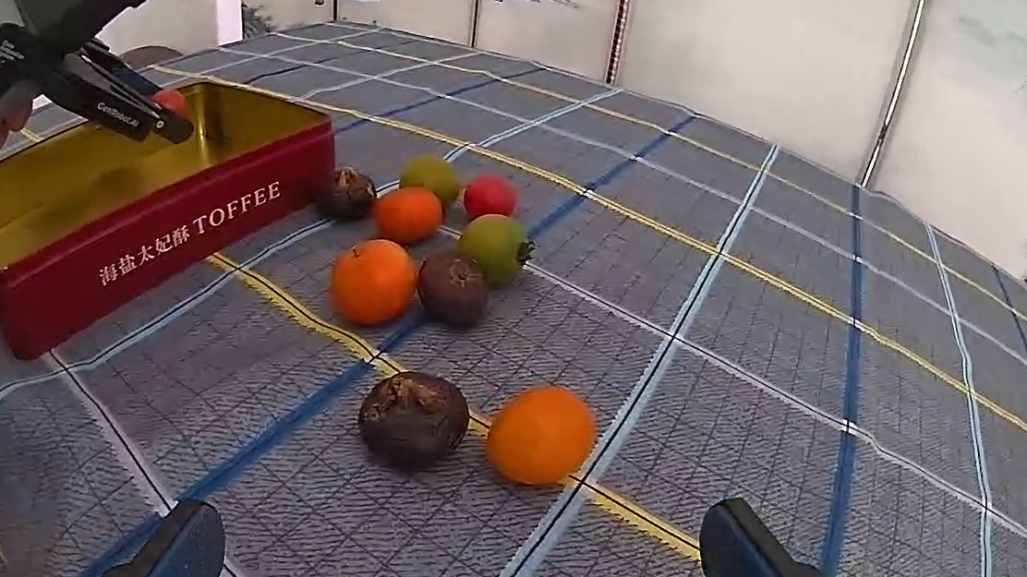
1. Set the gripper width for the dark brown wrinkled fruit at [411, 417]: how wide is it, in millimeters? Digits only.
39
2. how far away is the red fruit at [489, 196] from the dark brown wrinkled fruit at [411, 417]
(in millimeters) Digits only.
179
3. How far is the green fruit at [493, 242] from me, looking through this camera, in millimeters? Digits only.
277
